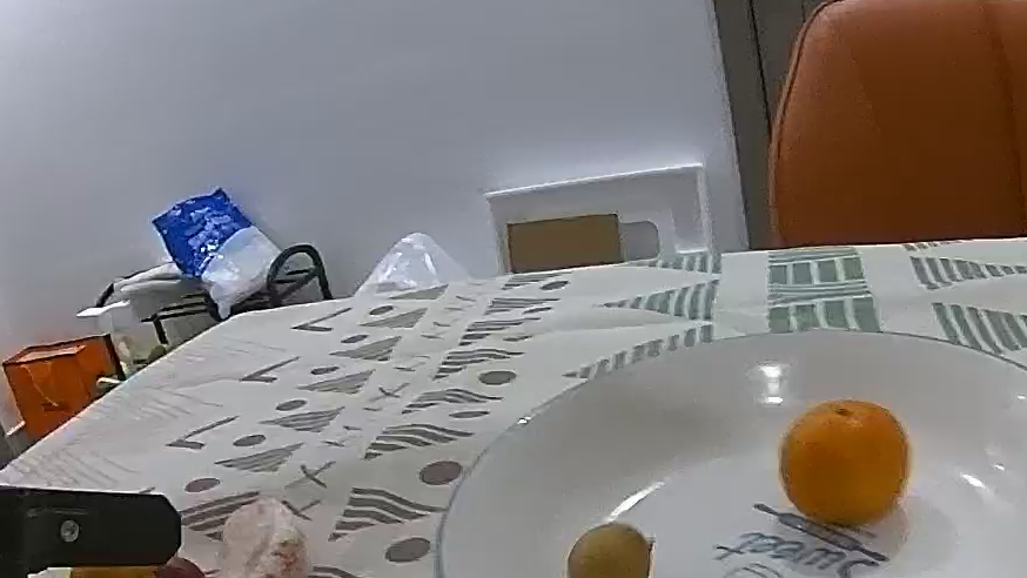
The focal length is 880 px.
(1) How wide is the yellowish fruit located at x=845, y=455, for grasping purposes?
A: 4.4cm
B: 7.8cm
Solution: A: 4.4cm
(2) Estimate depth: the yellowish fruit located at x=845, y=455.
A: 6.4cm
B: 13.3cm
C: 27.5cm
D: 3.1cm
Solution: C: 27.5cm
